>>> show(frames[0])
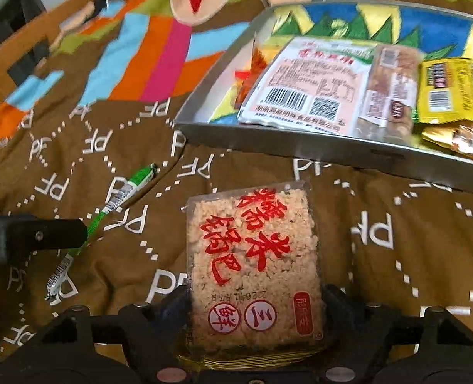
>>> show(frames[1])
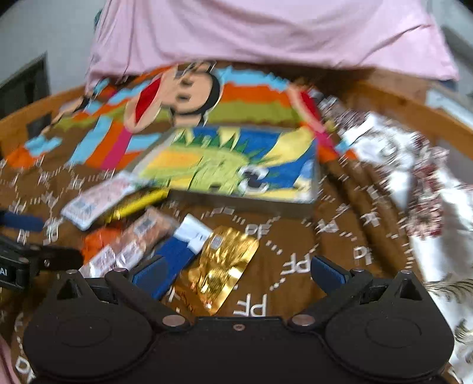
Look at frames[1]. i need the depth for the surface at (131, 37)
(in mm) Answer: about 711 mm
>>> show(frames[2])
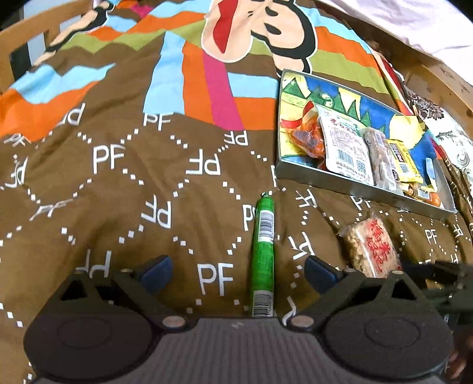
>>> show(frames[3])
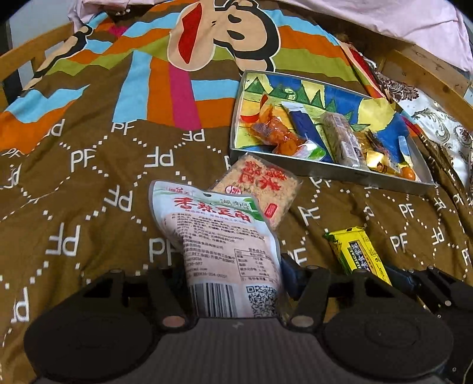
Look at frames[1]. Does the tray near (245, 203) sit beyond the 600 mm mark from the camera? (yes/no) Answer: no
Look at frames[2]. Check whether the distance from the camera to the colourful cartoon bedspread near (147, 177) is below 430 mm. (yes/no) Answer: yes
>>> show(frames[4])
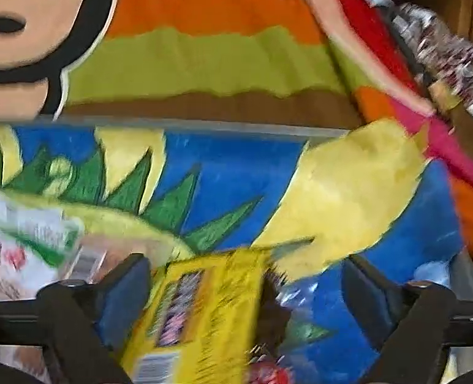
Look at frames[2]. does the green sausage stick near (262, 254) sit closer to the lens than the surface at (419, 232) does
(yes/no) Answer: yes
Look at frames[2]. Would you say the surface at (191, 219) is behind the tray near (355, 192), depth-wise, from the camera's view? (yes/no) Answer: no
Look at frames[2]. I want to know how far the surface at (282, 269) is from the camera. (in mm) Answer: about 169 mm
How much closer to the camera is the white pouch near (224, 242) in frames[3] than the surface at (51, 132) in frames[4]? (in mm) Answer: 208 mm
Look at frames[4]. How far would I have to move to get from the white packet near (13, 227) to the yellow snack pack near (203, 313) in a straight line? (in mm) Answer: about 143 mm
